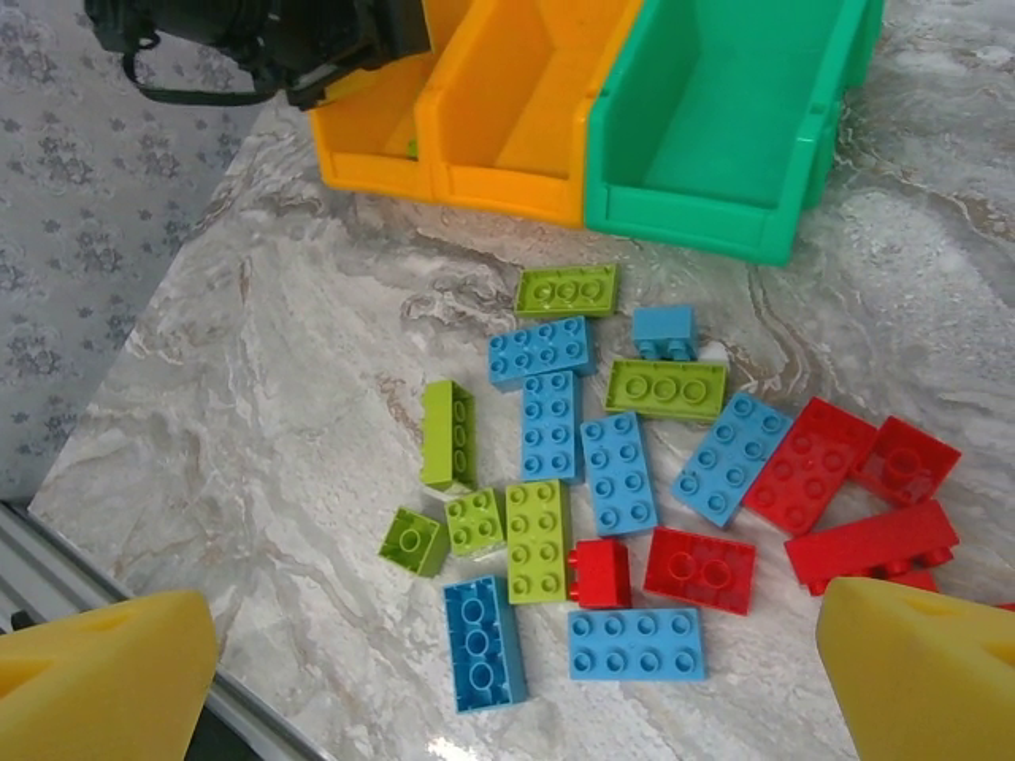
<question>How much is the distance from the red lego @ (x=695, y=569) to the blue brick @ (x=723, y=466), in centimeters?</question>
<answer>Best guess: 5.3 cm.</answer>
<question>The red lego @ (x=695, y=569): how wide, in centimeters?</question>
<answer>I'd say 3.2 cm.</answer>
<question>Next: overall length of the blue brick @ (x=723, y=466). (Unit: centimeters)</question>
<answer>My estimate is 6.2 cm.</answer>
<question>How much jaw opening does the blue brick @ (x=723, y=466) require, in centimeters?</question>
<answer>About 3.0 cm.</answer>
<question>Length of the lime green brick @ (x=657, y=389) (longest side), in centimeters?</question>
<answer>I make the lime green brick @ (x=657, y=389) about 6.4 cm.</answer>
<question>Sanity check: how long is the red lego @ (x=695, y=569) really, in centimeters?</question>
<answer>I'd put the red lego @ (x=695, y=569) at 4.6 cm.</answer>
